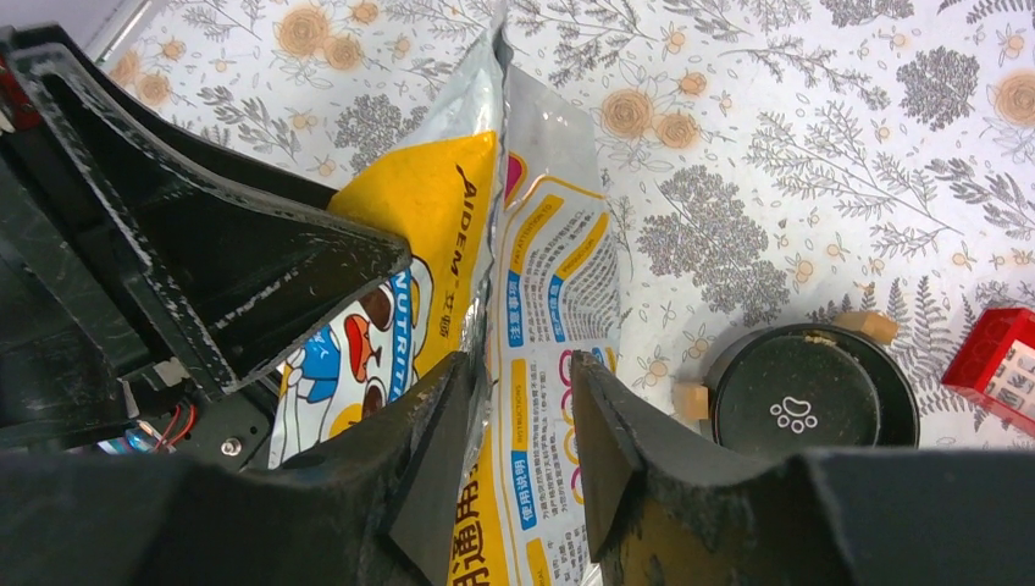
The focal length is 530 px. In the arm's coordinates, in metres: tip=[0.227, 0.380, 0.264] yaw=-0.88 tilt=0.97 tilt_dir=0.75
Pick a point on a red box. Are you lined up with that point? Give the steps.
Red box: at (990, 375)
Where the gripper would land if it went straight down: (540, 357)
Error right in the picture ~ 0.288 m
Error up in the picture ~ -0.017 m
Picture right, in the arm's axes = (cos(yaw), sin(yaw)) = (cos(-0.88), sin(-0.88)) = (0.637, -0.771)
Picture up, in the arm's axes = (-sin(yaw), cos(yaw)) = (0.771, 0.637)
Move = error right * picture right + error up * picture up = 0.288 * (0.637, -0.771) + (-0.017) * (0.771, 0.637) = (0.170, -0.233) m
New position = tip + move = (0.227, 0.380) + (0.170, -0.233) = (0.397, 0.147) m
Distance to move = sqrt(0.170**2 + (-0.233)**2) = 0.288 m
Lined up (within 0.02 m)? 0.288 >= 0.02, so no
